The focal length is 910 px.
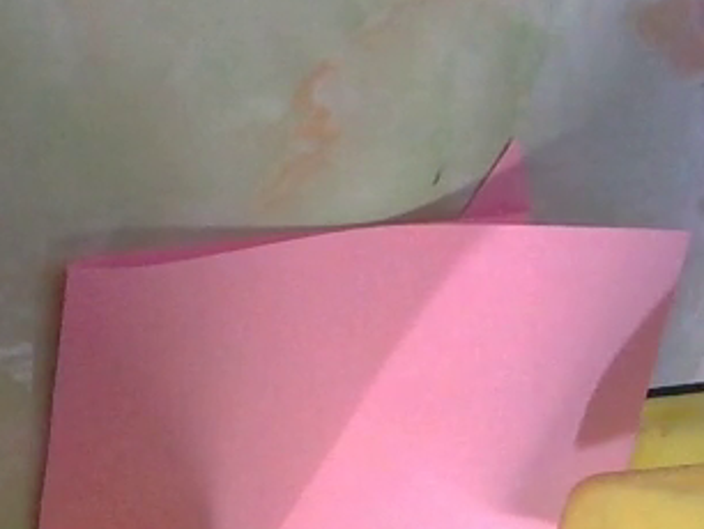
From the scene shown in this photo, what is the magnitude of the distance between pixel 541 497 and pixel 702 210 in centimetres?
9.3

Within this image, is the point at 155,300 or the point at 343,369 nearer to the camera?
the point at 155,300

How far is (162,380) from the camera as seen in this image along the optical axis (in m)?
0.080

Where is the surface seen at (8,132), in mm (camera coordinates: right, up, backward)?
(-24, 9, -61)

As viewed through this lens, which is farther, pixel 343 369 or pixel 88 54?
pixel 343 369

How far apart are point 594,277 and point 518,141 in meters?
0.028

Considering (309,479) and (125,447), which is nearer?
(125,447)

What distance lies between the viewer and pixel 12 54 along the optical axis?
6.0 cm

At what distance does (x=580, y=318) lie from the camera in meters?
0.143

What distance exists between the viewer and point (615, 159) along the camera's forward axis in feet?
0.528

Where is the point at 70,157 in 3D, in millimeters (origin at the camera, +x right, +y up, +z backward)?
(-21, 8, -66)

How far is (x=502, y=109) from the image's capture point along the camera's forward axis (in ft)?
0.401

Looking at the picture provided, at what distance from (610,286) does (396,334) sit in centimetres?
5.3

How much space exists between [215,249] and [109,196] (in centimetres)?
1.4

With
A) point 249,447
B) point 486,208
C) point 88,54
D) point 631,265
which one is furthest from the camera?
point 631,265

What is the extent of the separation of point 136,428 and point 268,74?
3.4 centimetres

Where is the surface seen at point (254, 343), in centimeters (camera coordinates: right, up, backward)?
(-1.0, -0.8, -8.9)

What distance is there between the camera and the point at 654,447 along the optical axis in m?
0.159

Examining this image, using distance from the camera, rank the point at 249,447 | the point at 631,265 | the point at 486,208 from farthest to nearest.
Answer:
the point at 631,265, the point at 486,208, the point at 249,447

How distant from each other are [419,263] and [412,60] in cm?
2.4

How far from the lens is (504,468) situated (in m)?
0.138

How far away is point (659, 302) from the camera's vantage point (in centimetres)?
16.3

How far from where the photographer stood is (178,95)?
0.074 m
